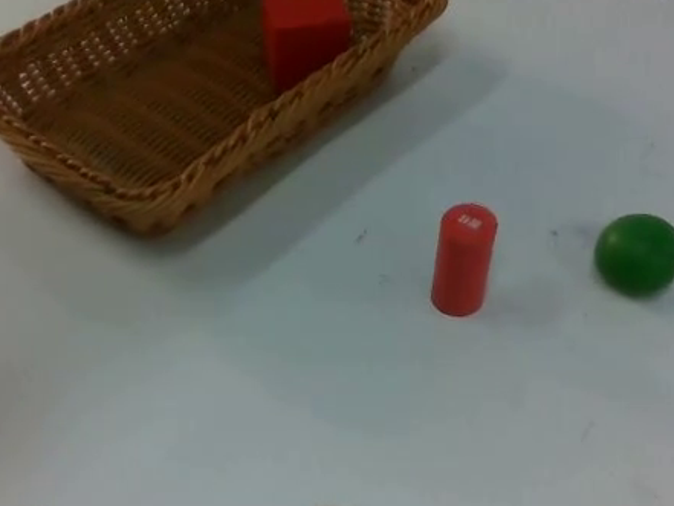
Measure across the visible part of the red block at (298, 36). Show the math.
Real size ≈ 5.6 cm
Edge pixels: (264, 41), (351, 30)
Size in the image = √((351 - 264)² + (41 - 30)²) = 88 px
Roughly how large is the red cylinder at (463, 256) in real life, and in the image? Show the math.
Real size ≈ 6.5 cm
Edge pixels: (452, 316), (473, 203)
Size in the image = √((473 - 452)² + (316 - 203)²) = 115 px
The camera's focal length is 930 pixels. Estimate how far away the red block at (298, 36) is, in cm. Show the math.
Depth = focal length · real size / size in the image = 930 · 5.6 / 88 = 59.2 cm
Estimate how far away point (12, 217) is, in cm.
58.9
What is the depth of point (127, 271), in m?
0.552
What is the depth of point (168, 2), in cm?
66.4
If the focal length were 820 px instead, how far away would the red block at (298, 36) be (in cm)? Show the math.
Depth = focal length · real size / size in the image = 820 · 5.6 / 88 = 52.2 cm
